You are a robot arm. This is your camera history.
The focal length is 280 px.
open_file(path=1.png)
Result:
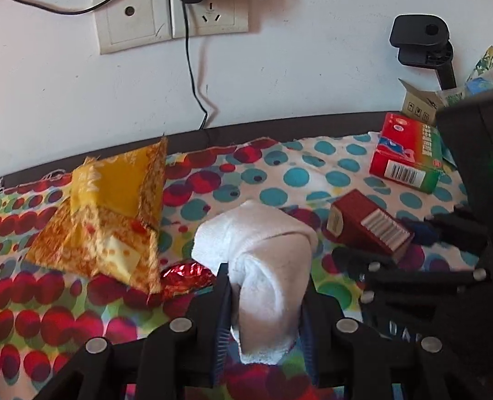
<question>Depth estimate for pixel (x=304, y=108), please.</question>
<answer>369 mm.</answer>
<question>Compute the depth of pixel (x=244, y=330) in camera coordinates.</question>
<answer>89 mm.</answer>
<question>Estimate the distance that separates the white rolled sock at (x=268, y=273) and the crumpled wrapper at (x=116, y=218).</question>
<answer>125 mm.</answer>
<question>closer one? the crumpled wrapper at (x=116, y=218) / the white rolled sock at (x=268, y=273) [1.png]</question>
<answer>The white rolled sock.</answer>
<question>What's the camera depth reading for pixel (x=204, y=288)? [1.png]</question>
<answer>183 mm.</answer>
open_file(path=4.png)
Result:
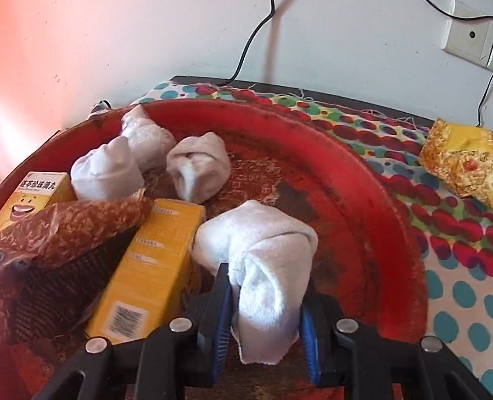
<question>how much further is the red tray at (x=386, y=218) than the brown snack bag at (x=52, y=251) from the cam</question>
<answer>76 mm.</answer>
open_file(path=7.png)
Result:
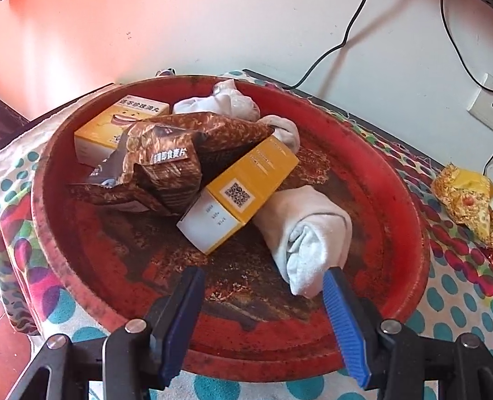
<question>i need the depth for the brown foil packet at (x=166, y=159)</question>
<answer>134 mm.</answer>
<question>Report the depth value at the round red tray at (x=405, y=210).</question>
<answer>242 mm.</answer>
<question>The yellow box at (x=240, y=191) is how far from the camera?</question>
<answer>164 mm.</answer>
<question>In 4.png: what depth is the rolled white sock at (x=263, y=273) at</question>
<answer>94 mm.</answer>
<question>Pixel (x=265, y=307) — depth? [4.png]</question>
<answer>91 mm.</answer>
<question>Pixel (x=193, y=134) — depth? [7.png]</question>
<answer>143 mm.</answer>
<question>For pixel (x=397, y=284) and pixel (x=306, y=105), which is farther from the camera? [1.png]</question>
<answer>Pixel (x=306, y=105).</answer>
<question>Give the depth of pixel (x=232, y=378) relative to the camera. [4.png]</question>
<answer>132 mm.</answer>
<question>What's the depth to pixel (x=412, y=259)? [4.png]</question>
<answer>143 mm.</answer>
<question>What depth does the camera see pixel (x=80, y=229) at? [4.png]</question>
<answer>116 mm.</answer>
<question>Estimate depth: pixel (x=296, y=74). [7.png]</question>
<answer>486 mm.</answer>
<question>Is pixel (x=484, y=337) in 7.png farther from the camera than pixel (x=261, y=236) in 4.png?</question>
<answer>Yes.</answer>
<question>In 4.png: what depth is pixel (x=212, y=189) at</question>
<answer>220 mm.</answer>
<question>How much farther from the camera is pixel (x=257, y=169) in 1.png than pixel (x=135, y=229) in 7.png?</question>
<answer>90 mm.</answer>
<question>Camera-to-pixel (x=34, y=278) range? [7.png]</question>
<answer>139 mm.</answer>
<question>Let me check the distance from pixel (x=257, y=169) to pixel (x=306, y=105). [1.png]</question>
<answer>149 mm.</answer>
